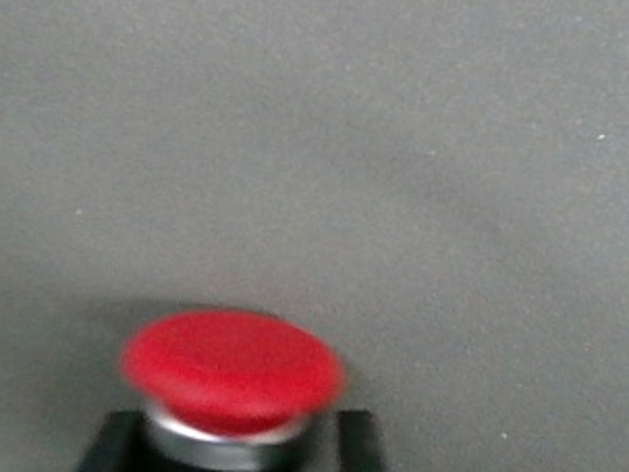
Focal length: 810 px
How long is it, the red-capped button near <229, 371> (centimeters)?
4.1 centimeters

Please tell me the depth of the red-capped button near <229, 371> as seen from the camera. Report lengths in centimeters.
14.2 centimeters

